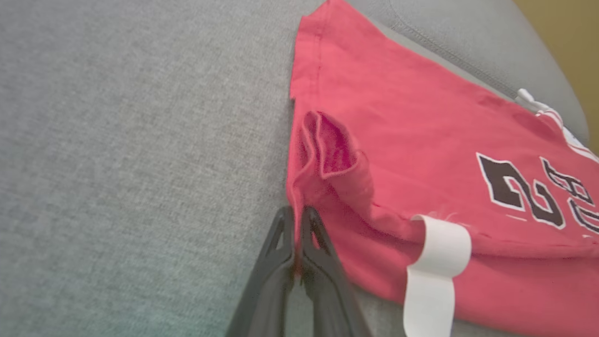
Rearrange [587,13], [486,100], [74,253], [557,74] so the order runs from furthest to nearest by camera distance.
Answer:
[587,13] → [557,74] → [486,100] → [74,253]

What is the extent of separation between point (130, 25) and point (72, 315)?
0.141m

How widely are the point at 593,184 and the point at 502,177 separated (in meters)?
0.153

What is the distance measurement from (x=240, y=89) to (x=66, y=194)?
0.091 metres

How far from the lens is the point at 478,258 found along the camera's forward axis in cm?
13.7

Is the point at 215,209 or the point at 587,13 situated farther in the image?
the point at 587,13

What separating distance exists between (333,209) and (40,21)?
0.545ft

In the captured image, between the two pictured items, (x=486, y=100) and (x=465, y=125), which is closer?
(x=465, y=125)

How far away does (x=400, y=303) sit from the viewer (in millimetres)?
113

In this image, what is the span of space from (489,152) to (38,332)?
259 mm

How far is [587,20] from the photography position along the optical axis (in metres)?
0.729

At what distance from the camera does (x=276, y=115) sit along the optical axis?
14.7cm

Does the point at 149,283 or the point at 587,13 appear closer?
the point at 149,283

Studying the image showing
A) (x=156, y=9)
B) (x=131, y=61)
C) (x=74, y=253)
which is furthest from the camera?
(x=156, y=9)

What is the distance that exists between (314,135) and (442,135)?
11.8 cm

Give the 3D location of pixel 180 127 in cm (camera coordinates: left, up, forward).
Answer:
(5.3, 1.8, 12.2)

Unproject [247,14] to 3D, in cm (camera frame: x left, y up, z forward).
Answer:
(3.6, 10.5, 19.2)

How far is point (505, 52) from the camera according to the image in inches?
19.82

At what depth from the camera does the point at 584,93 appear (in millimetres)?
656

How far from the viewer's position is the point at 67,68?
0.119 m

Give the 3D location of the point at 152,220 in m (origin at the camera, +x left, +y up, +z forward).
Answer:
(0.055, -0.019, 0.098)

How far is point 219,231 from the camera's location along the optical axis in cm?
10.5

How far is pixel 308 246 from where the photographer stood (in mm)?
79
